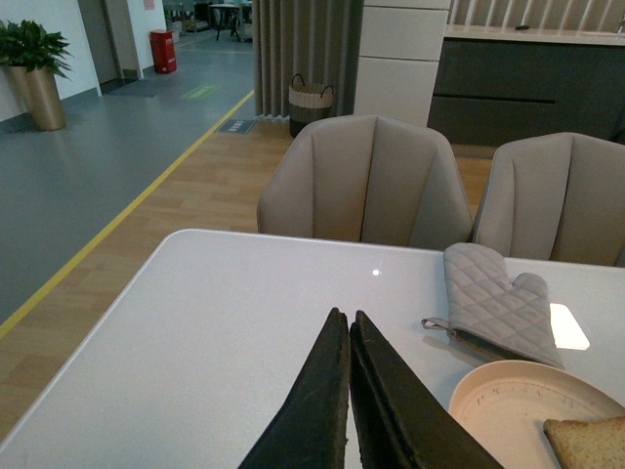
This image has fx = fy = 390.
### Estimate the true distance between the surface at (43, 399) and the surface at (210, 440). [centimeters]
21.1

### Give me the range from the camera to the surface at (210, 440). [centimeters]
41.5

### Which has the larger distance to the camera, the surface at (107, 433) or the surface at (318, 380)?
surface at (107, 433)

### Is distance camera to the surface at (43, 399) smaller than 20 centimetres?
no

### Length of the straight line joining the surface at (107, 433) and the surface at (318, 380) (centimeters)?
45.2

### Which is the more faraway one, the surface at (537, 404) or the surface at (358, 362)?
surface at (537, 404)

### What is the true 3D distance from the surface at (358, 362) to the surface at (424, 319) (centimeters)?
49.9

